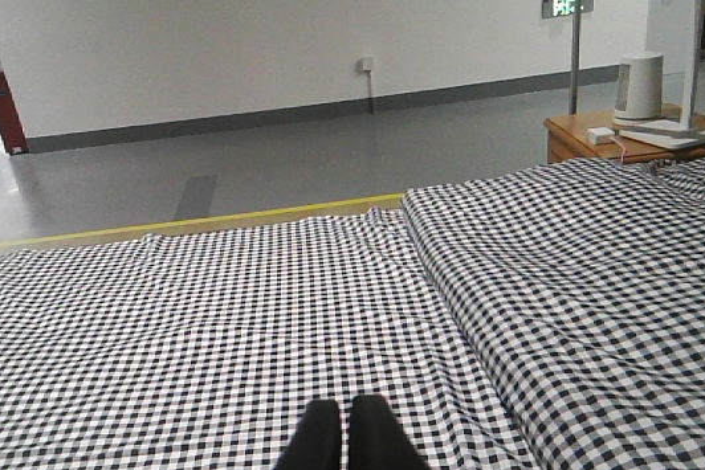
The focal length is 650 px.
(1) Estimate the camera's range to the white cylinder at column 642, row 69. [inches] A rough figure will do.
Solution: 71 inches
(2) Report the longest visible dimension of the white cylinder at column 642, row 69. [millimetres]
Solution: 180 millimetres
